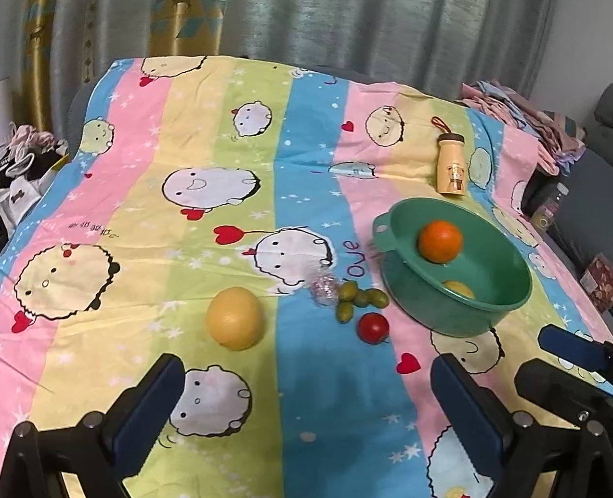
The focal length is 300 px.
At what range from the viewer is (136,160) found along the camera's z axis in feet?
1.651

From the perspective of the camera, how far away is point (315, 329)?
29.1 cm

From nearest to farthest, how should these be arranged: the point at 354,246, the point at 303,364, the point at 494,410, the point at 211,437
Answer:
the point at 494,410 < the point at 211,437 < the point at 303,364 < the point at 354,246

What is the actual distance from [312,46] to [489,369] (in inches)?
39.97

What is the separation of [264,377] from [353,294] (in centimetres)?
12.5

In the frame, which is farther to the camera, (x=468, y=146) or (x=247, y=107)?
(x=468, y=146)

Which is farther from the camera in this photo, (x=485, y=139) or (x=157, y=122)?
(x=485, y=139)

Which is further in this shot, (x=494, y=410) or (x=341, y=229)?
(x=341, y=229)

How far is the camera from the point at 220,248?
0.362m

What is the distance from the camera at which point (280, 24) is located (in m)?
0.753

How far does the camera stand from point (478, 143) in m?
0.639

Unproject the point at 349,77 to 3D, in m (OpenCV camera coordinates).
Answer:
(0.097, -0.396, 0.593)

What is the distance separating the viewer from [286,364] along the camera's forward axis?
25.6 centimetres

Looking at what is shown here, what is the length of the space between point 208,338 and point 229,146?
1.382 ft

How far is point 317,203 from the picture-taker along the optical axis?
18.92 inches

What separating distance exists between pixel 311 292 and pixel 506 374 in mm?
255

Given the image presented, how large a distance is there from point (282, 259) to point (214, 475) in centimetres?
25.6

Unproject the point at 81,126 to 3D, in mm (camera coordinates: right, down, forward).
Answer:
(-480, -274, 455)

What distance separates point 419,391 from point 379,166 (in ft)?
1.655

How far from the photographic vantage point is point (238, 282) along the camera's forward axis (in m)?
0.323

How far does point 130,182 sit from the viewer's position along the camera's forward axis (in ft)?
1.467

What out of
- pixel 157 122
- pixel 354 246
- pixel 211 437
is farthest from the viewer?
pixel 157 122

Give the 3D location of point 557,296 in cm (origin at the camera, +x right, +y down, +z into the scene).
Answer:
(48.9, 8.1, 41.6)
